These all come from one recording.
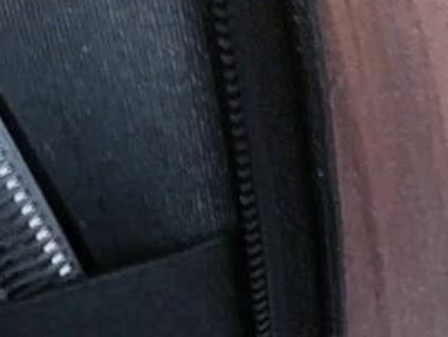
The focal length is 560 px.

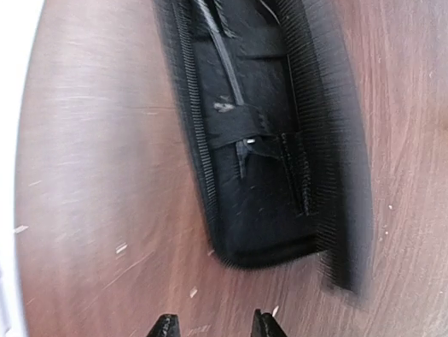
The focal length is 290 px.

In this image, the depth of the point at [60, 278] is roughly 15.5cm.
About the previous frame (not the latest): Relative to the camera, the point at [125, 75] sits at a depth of 9.0cm.
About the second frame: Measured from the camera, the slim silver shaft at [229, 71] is 16.7cm away.
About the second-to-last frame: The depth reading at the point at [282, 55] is 9.7cm.
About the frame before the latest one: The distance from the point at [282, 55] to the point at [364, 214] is 3.7cm.
